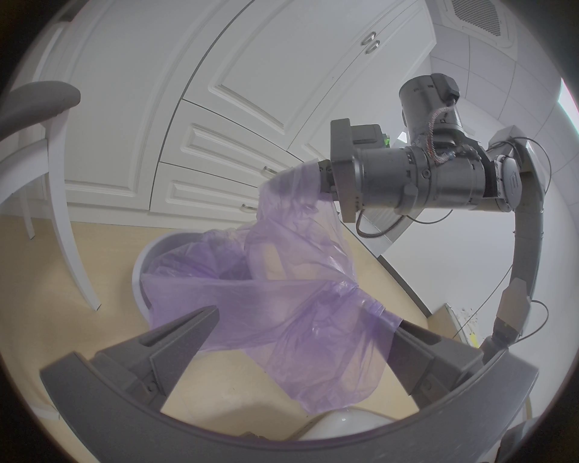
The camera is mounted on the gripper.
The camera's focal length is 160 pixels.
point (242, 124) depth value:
40.8 cm
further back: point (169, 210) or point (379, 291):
point (379, 291)
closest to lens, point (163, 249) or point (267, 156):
point (163, 249)
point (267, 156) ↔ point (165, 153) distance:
34.0 cm
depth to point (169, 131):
30.4 cm
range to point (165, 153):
33.7 cm
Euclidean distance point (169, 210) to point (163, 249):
32.0 cm
